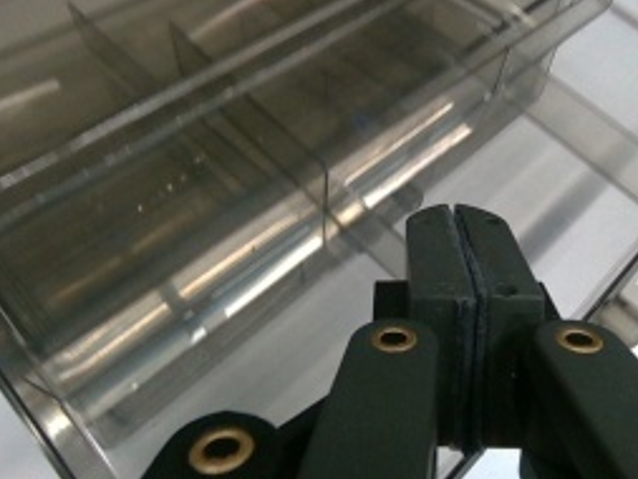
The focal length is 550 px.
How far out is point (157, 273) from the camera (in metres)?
0.218

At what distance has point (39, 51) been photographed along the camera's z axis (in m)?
0.226

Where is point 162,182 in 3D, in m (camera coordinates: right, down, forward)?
(-0.064, -0.024, 0.239)

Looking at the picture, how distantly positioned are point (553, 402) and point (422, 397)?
0.053ft

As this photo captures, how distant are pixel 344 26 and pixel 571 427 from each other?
0.108 m

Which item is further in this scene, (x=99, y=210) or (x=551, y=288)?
(x=99, y=210)

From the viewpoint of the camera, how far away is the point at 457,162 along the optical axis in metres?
0.244

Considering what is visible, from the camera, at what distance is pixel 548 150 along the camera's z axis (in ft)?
0.820

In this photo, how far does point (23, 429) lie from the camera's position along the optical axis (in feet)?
0.638

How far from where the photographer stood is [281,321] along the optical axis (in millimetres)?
211

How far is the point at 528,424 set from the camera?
0.074 metres

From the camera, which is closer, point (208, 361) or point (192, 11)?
point (208, 361)

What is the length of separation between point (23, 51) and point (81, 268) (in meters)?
0.086

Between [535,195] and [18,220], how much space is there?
19.9 centimetres

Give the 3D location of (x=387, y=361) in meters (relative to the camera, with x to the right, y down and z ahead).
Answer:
(0.009, 0.015, 0.068)

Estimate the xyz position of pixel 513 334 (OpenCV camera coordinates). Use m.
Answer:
(0.029, 0.014, 0.078)

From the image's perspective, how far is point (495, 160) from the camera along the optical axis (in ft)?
0.814

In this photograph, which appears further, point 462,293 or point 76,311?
point 76,311

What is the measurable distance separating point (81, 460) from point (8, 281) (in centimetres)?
7.3

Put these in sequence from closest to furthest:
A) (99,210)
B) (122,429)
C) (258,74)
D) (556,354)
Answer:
(556,354) < (258,74) < (122,429) < (99,210)

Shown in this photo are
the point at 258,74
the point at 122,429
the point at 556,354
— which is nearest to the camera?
the point at 556,354

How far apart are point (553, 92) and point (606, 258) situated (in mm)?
103

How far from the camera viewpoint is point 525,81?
0.235 m
